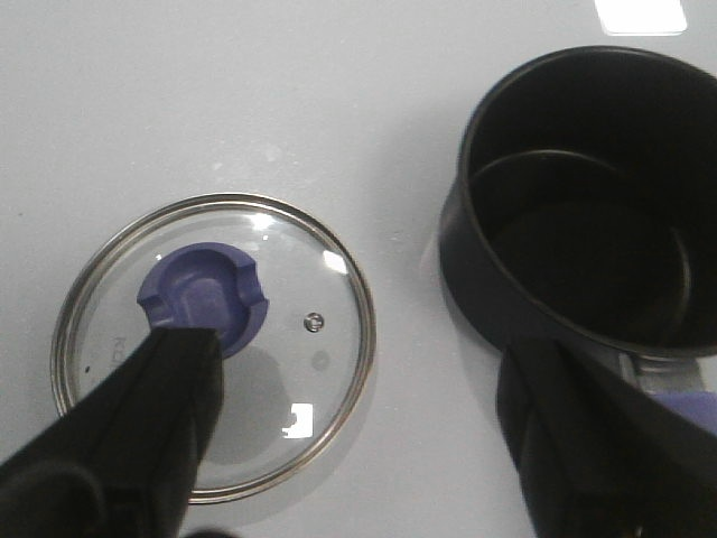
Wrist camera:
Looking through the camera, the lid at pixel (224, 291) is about 27 centimeters away.
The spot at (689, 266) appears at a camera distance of 34 centimeters.
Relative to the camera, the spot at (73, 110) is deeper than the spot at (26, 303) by 6 centimeters.
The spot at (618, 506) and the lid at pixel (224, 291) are 22 centimeters apart.
